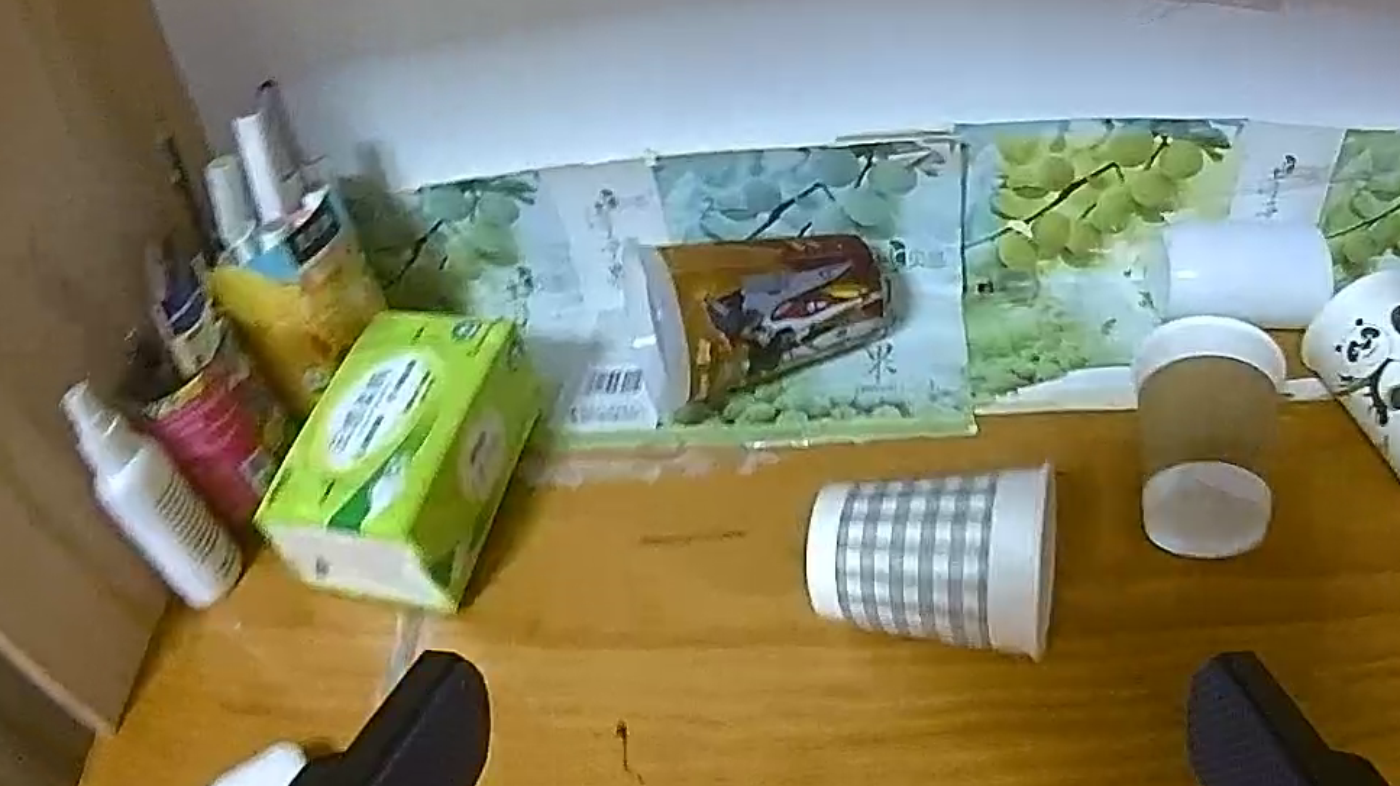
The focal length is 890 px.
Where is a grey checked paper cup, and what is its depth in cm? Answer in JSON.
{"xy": [931, 555], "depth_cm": 29.6}
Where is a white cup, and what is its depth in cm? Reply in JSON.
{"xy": [1248, 272], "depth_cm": 41.1}
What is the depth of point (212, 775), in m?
0.30
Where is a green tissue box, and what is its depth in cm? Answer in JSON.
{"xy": [401, 453], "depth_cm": 34.4}
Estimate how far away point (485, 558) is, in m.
0.38
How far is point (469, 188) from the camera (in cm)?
44.3
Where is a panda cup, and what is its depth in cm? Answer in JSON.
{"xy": [1393, 375], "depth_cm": 34.3}
